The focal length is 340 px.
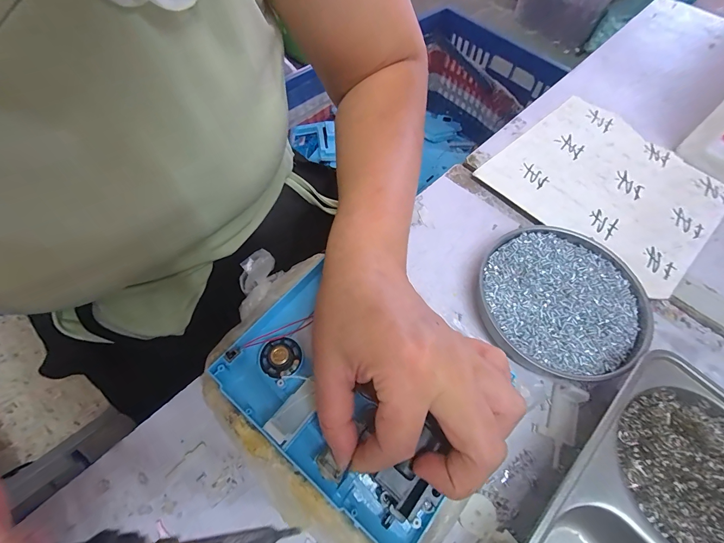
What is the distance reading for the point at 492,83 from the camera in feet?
3.500

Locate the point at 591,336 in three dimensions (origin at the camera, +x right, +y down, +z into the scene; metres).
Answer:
(0.186, 0.053, 0.273)

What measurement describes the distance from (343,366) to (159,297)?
0.739ft

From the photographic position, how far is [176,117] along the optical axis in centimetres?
18.3

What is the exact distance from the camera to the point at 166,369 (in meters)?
0.432

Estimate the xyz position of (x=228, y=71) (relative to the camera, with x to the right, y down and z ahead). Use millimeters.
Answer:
(-75, -112, 190)

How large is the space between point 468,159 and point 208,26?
11.31 inches

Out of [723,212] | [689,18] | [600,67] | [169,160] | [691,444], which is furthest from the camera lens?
[689,18]

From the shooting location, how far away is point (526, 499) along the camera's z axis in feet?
0.759

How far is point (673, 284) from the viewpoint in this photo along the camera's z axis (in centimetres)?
31.0

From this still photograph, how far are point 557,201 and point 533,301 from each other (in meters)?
0.131

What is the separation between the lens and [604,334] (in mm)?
273

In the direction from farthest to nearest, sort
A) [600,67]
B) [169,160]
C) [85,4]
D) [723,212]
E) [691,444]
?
[600,67] > [723,212] > [691,444] > [169,160] > [85,4]

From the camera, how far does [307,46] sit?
27.6cm

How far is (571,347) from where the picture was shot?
0.265 metres

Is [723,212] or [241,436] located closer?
[241,436]

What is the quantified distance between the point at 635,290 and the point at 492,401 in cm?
21.2

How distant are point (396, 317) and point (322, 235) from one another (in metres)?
0.282

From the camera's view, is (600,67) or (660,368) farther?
(600,67)

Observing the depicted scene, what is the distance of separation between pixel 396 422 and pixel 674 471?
206mm

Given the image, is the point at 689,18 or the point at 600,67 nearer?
the point at 600,67

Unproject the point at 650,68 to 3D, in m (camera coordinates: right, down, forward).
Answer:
(0.426, -0.299, 0.498)

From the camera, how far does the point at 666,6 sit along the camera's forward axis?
57.7 cm
